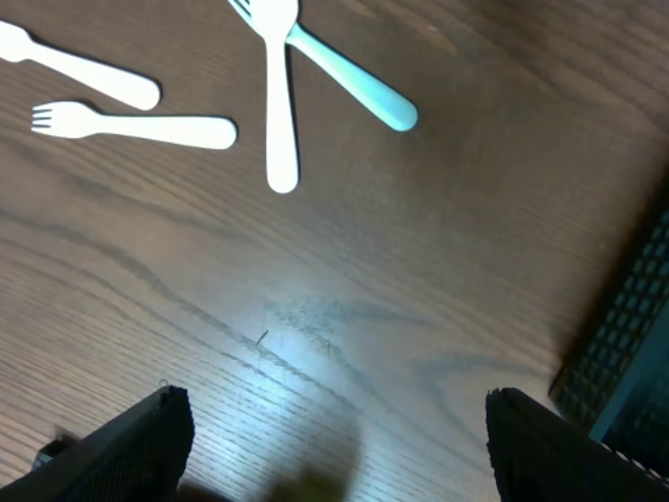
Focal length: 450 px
Input: If the image is given a quarter turn counterclockwise, would the white utensil at x=0, y=36 end up below or above the white handle at x=378, y=96?
Output: below
Input: From the camera's view, if the gripper moved a little rightward, would the space between it and the white utensil at x=0, y=36 get smaller or larger?
Output: larger
